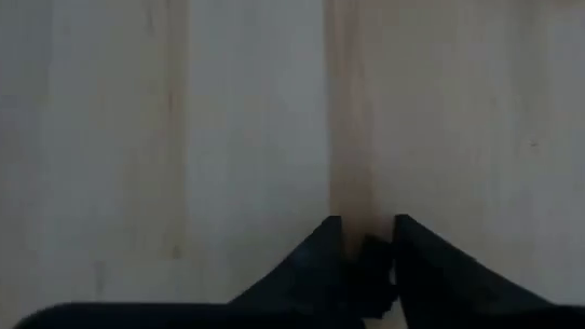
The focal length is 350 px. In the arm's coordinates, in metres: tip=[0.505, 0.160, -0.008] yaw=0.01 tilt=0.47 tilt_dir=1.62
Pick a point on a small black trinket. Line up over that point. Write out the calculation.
Small black trinket: pixel (372, 257)
Spot straight below the gripper: (366, 229)
Gap right in the image ≈ 0.001 m
Gap up in the image ≈ -0.007 m
Image right, in the arm's axes = (cos(yaw), sin(yaw)) = (cos(0.01), sin(0.01)) = (1.000, 0.010)
Image up, in the arm's axes = (-sin(yaw), cos(yaw)) = (-0.010, 1.000)
Move = gap right · image right + gap up · image up = 0.001 · (1.000, 0.010) + (-0.007) · (-0.010, 1.000) = (0.001, -0.007) m
Target = tip + move = (0.505, 0.160) + (0.001, -0.007) = (0.506, 0.153) m
Distance to move = √(0.001² + (-0.007)²) = 0.007 m
Lined up before moving (within 0.02 m)? 0.007 < 0.02, so yes
